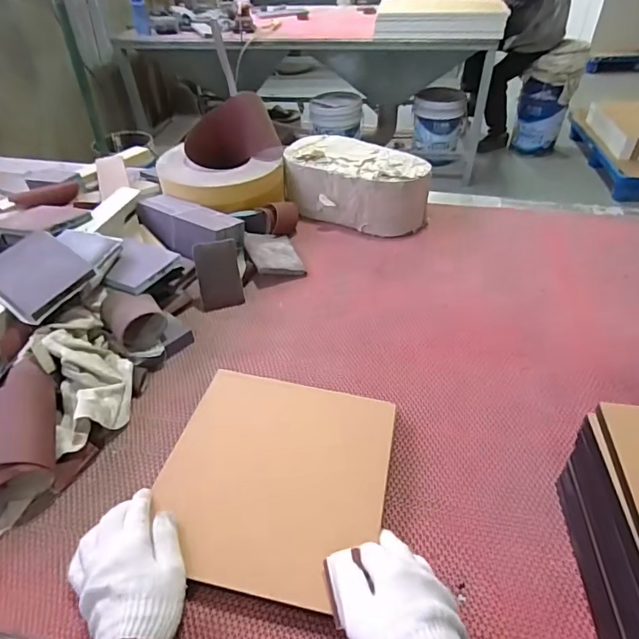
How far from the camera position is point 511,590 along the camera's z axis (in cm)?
44.8

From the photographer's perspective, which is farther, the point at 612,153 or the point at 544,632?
the point at 612,153

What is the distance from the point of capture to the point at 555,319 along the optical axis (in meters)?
0.727

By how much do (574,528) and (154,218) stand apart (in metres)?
0.748

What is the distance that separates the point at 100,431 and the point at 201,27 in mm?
2169

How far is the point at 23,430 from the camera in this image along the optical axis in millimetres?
523

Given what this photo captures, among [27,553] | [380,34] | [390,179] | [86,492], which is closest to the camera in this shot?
[27,553]

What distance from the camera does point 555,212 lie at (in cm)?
92.8

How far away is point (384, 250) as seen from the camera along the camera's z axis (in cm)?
85.4

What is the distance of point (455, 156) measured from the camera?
224.9cm

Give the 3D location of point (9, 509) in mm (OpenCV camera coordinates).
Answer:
(-347, 213, 521)

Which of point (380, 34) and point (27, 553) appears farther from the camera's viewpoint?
point (380, 34)

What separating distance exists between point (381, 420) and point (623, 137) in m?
2.248

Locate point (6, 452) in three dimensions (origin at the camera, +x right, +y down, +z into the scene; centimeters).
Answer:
(-33.8, 14.4, 50.4)

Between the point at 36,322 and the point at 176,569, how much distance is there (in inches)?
14.36

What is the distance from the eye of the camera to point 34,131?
6.221ft

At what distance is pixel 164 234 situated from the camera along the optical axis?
0.812 metres

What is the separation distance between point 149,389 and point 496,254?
633 mm

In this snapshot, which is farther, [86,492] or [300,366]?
[300,366]

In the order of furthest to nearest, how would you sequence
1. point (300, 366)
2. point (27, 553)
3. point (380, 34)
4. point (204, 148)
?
1. point (380, 34)
2. point (204, 148)
3. point (300, 366)
4. point (27, 553)

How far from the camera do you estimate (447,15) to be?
190.0 cm

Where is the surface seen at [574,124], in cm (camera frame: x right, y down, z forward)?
(131.0, -99.8, 239.0)

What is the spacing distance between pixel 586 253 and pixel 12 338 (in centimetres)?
90.2
